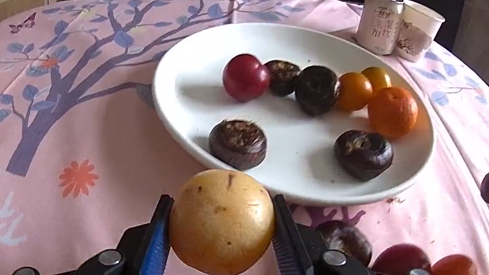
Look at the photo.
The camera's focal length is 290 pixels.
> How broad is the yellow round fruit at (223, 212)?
3.8 centimeters
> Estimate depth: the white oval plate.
20.6 centimeters
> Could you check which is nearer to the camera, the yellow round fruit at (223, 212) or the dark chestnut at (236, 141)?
the yellow round fruit
